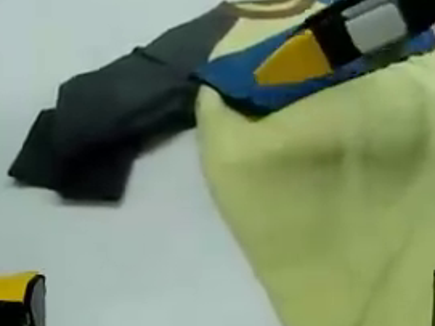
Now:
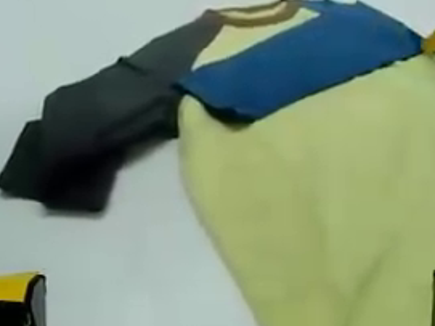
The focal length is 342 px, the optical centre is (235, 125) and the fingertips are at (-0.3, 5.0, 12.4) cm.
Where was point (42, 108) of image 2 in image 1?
[57, 97]
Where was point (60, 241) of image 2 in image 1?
[75, 231]
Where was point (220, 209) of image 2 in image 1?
[239, 199]
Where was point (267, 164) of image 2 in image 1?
[285, 154]
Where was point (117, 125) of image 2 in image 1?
[134, 114]
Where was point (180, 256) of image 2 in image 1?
[199, 246]
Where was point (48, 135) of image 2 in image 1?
[63, 124]
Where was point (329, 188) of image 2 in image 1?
[348, 179]
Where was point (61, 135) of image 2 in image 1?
[77, 124]
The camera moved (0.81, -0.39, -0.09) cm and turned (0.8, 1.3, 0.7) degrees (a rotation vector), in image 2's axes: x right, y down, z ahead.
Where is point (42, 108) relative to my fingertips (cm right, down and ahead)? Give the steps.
Same point in image 1: (57, 97)
Lens distortion: too large to triangulate
Depth: about 29.0 cm
Right of the camera: about -18.5 cm
Down from the camera: about -1.6 cm
Offset = (right, down, depth) - fingertips = (-18.5, -1.6, 29.0) - (-0.3, 5.0, 12.4) = (-18.2, -6.6, 16.6) cm
Between the fingers? no
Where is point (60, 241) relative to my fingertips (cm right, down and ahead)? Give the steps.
Same point in image 1: (75, 231)
Lens distortion: too large to triangulate
Depth: about 20.1 cm
Right of the camera: about -11.9 cm
Down from the camera: about 7.9 cm
Offset = (right, down, depth) - fingertips = (-11.9, 7.9, 20.1) - (-0.3, 5.0, 12.4) = (-11.6, 2.9, 7.7) cm
Between the fingers? no
